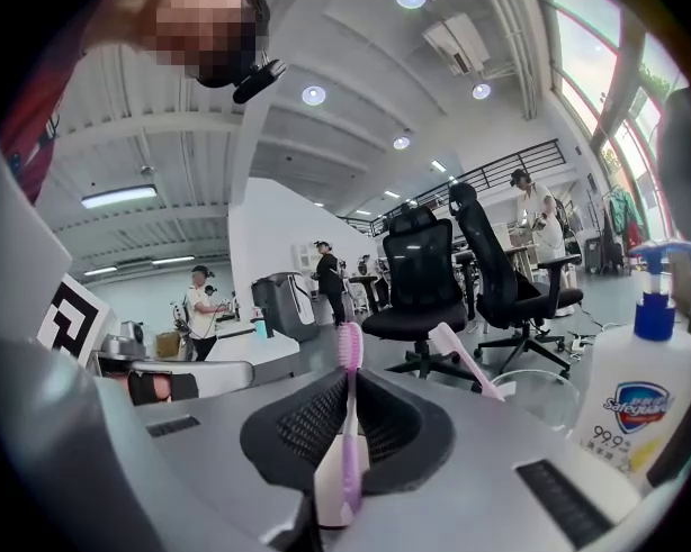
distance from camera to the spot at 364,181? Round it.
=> 7.6 meters.
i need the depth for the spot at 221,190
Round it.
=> 2.3 meters.
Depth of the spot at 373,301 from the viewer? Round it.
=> 1.1 meters.
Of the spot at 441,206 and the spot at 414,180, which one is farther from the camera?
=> The spot at 414,180.
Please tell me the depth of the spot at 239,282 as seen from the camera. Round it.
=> 2.4 meters.
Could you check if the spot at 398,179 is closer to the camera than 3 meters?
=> No.
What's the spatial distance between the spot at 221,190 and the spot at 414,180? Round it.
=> 7.2 meters.
